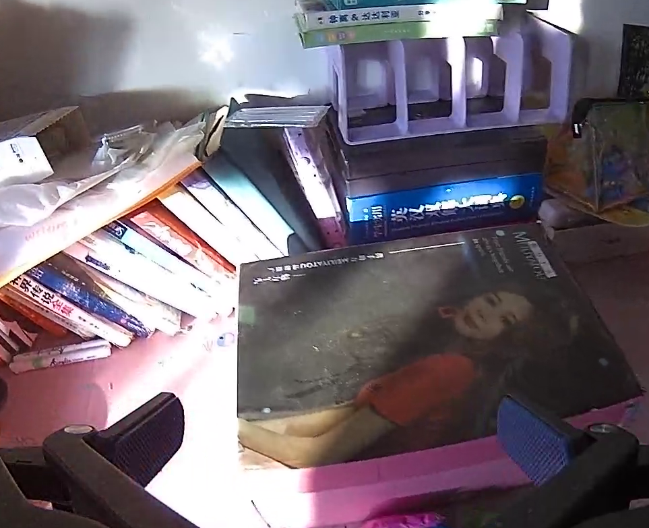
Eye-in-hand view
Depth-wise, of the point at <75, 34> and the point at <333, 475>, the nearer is the point at <333, 475>.
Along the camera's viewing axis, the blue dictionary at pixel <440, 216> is five hundred fifteen millimetres out.
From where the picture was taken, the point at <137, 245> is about four hundred eighty millimetres away.
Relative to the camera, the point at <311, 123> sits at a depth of four hundred fifty-seven millimetres.
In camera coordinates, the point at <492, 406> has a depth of three hundred ten millimetres.
